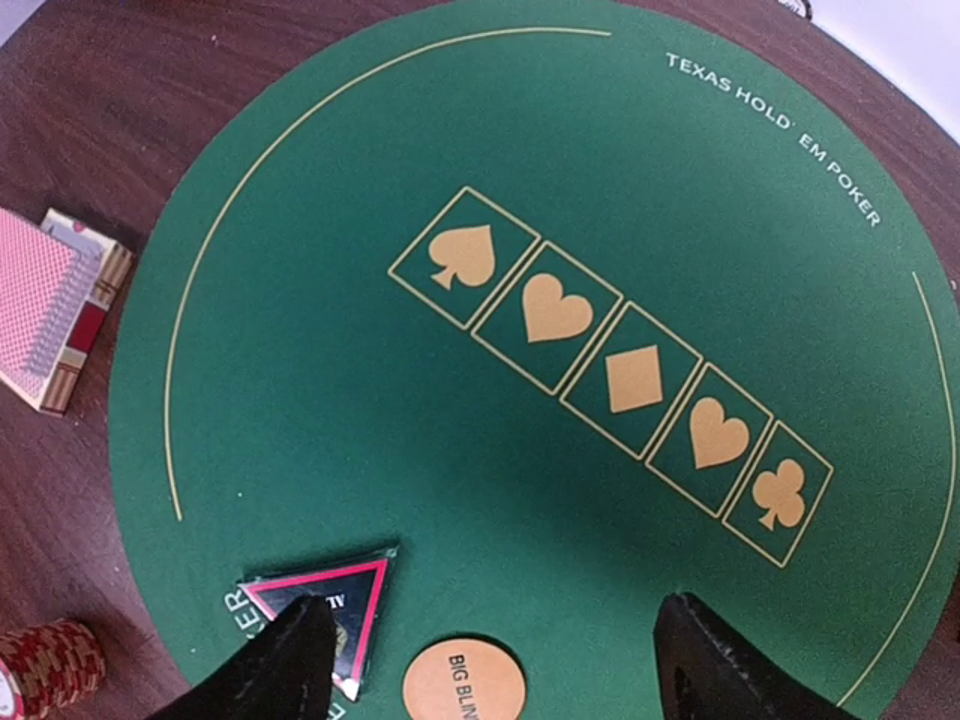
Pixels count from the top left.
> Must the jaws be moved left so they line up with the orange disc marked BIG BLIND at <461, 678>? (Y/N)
Y
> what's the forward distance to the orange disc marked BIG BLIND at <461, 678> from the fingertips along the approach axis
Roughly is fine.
about 0.05 m
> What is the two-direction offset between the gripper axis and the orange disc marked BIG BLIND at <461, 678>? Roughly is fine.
0.01 m left; 0.10 m down
